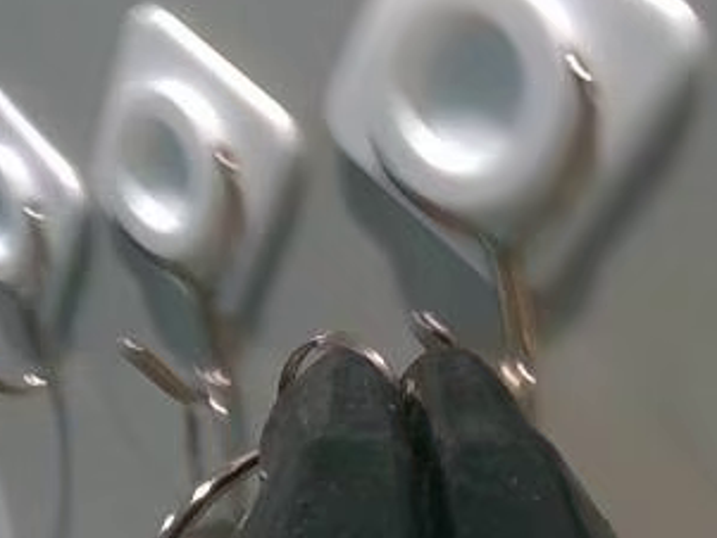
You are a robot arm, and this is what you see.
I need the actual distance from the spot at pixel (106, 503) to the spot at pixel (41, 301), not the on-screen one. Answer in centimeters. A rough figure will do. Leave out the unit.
5
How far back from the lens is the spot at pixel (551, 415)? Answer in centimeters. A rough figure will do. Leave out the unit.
13
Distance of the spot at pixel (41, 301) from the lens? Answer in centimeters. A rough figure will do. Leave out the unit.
20
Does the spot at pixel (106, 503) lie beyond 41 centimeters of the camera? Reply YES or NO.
NO
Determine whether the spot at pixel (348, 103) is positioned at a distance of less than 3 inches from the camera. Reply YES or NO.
NO
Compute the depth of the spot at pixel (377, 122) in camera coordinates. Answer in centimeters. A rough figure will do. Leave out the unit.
13
